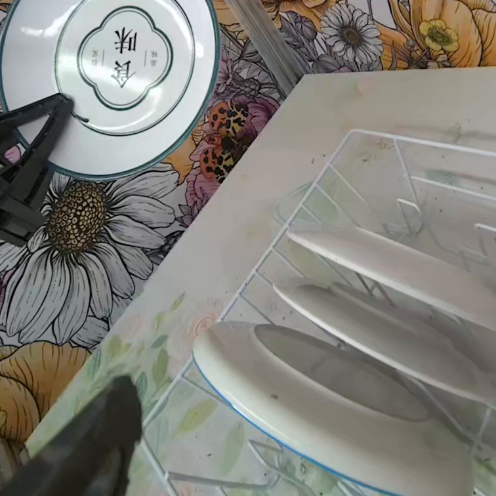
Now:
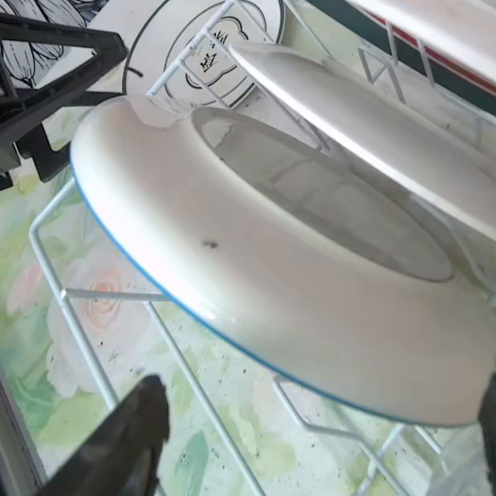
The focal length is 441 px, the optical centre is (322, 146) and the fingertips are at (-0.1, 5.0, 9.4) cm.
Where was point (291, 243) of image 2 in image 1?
[326, 401]
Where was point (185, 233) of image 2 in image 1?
[260, 391]
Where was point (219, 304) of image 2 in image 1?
[284, 429]
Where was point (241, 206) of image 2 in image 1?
[295, 379]
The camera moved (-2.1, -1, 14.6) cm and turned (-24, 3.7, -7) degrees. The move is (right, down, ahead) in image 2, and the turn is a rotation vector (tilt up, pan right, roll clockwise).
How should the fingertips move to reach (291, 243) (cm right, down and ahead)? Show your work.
Same point in image 1: (326, 401)
Lens distortion: small, but non-square pixels can throw off triangulation
Depth by eye ≈ 13.1 cm
Right of the camera ≈ -0.9 cm
Down from the camera ≈ 2.7 cm
Offset = (right, down, depth) − fingertips = (-0.9, 2.7, 13.1) − (-0.1, 5.0, 9.4) = (-0.8, -2.3, 3.7) cm
Would closing now pinch that exact spot? no
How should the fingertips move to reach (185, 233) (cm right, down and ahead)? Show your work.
Same point in image 1: (260, 391)
Lens distortion: small, but non-square pixels can throw off triangulation
Depth by eye ≈ 11.8 cm
Right of the camera ≈ -3.7 cm
Down from the camera ≈ 2.1 cm
Offset = (right, down, depth) − fingertips = (-3.7, 2.1, 11.8) − (-0.1, 5.0, 9.4) = (-3.6, -2.9, 2.4) cm
Would closing now pinch that exact spot? no
